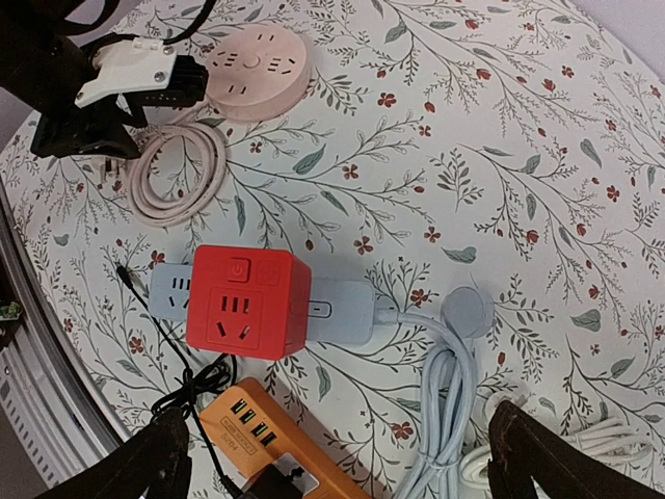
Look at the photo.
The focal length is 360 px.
If this image were rotated 180 degrees, which side of the red plug would the gripper be on, left or right? Answer in JSON.
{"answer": "left"}
Camera's-eye view: which sideways move, right or left, would carry the gripper clear of the red plug? Answer in JSON.
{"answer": "right"}
